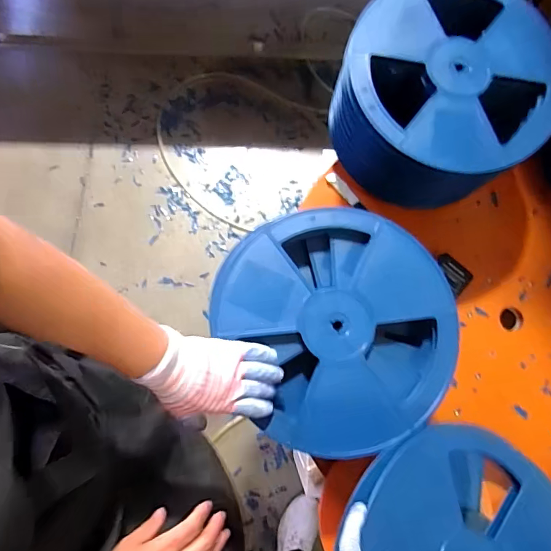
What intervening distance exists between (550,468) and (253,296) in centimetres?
58.8

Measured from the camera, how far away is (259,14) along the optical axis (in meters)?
1.451

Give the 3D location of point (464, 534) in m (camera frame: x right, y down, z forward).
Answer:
(0.219, 0.300, 0.510)

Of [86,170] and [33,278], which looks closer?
[33,278]

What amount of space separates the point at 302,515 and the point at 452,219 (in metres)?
0.824

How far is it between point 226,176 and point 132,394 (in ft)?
2.653

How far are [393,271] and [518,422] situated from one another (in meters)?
0.396

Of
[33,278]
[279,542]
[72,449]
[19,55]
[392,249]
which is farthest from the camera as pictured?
[19,55]

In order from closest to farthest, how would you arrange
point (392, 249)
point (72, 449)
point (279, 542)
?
point (72, 449)
point (392, 249)
point (279, 542)

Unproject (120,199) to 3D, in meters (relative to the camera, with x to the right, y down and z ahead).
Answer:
(-0.464, -0.229, 1.293)

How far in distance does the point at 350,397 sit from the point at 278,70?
43.62 inches

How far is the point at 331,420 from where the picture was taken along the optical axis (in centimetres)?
55.6

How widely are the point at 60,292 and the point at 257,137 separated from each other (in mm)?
1105

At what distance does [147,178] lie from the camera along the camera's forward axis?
1299mm

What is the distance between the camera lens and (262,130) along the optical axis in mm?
1344

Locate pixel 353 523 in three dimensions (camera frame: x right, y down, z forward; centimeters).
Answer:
(8.0, 25.3, 45.0)

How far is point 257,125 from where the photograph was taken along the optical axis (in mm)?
1345

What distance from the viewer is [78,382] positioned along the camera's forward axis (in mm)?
588

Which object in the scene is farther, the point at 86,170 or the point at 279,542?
the point at 86,170

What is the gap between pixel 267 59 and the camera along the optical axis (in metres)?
1.317

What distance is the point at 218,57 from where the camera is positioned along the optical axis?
1.345m

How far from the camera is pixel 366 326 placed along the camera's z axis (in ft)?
1.885

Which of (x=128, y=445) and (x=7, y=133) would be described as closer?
(x=128, y=445)
